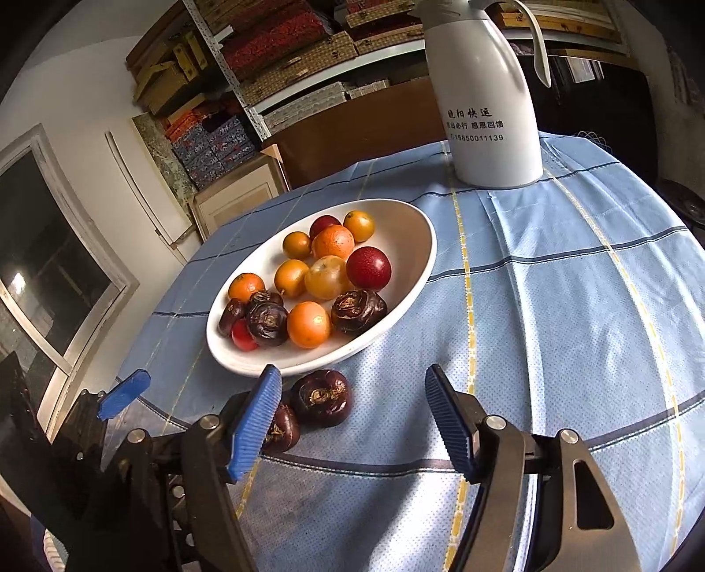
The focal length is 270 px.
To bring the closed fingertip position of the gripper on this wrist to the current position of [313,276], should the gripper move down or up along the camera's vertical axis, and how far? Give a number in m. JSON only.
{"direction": "up", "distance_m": 0.058}

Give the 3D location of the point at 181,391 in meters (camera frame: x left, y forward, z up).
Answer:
(0.209, 0.265, -0.111)

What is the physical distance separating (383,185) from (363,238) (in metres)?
0.187

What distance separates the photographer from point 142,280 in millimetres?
1063

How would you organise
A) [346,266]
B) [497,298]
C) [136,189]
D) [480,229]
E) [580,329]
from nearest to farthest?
[580,329] < [497,298] < [346,266] < [480,229] < [136,189]

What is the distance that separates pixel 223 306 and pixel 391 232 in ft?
0.704

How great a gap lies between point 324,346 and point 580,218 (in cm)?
29.5

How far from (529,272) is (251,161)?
126.1 cm

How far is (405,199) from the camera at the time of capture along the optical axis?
14.45 inches

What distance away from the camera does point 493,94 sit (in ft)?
0.708

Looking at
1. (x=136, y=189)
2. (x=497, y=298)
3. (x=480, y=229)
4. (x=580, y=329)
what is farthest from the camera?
(x=136, y=189)

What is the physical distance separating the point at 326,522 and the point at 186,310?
0.413 m

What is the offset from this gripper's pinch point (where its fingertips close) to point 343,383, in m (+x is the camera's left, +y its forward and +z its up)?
(0.009, 0.051, -0.021)

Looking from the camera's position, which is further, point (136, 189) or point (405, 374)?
point (136, 189)

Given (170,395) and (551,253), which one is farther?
(170,395)

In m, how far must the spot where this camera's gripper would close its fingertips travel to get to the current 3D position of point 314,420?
0.064

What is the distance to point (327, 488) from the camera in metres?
0.143

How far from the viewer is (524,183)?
0.283 metres

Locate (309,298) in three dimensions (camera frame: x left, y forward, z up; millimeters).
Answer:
(46, 275, 2)

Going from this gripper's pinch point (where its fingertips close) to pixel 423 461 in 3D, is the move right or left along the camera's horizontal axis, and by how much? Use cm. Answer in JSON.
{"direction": "right", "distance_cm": 3.9}

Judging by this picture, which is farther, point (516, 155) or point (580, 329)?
point (516, 155)

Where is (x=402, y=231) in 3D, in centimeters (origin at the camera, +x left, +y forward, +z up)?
(-5.1, 27.9, 7.3)

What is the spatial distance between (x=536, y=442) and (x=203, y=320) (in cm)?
40.8

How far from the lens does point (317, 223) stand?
311 millimetres

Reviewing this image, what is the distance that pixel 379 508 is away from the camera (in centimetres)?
12.3

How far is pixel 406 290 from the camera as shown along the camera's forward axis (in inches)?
8.79

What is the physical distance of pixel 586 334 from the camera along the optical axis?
0.137 metres
